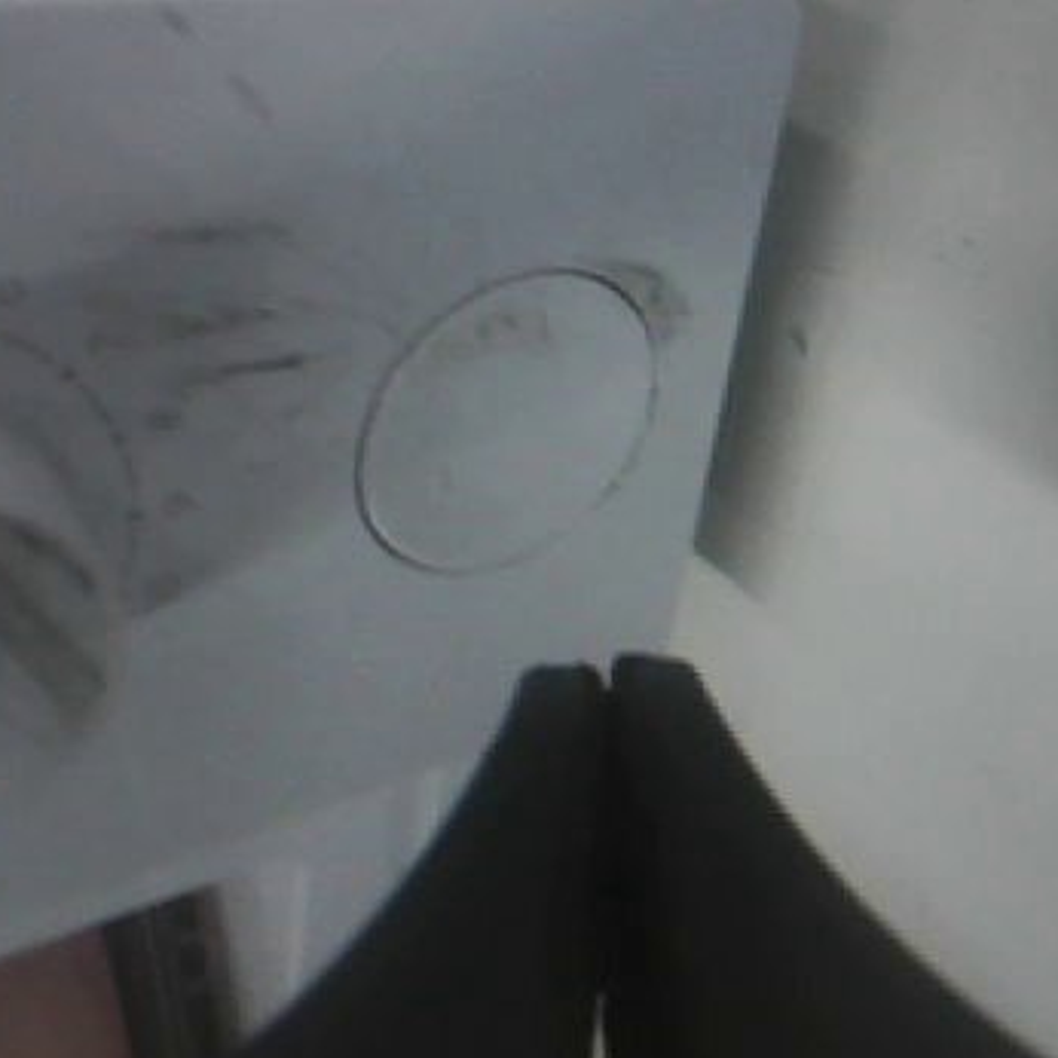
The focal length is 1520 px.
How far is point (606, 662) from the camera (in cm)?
18.5
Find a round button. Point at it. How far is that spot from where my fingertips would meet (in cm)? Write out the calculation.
Where the fingertips would meet: pixel (598, 774), depth ≈ 12.0 cm
Round button: pixel (512, 420), depth ≈ 15.5 cm
Forward = object depth - fingertip depth = 15.5 - 12.0 = 3.5 cm
Right of the fingertips ≈ -0.9 cm
Down from the fingertips ≈ -2.7 cm
Straight-line distance = √(forward² + right² + down²) = √(3.5² + (-0.9)² + (-2.7)²) = 4.5 cm
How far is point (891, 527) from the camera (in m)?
0.178
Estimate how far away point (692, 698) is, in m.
0.109
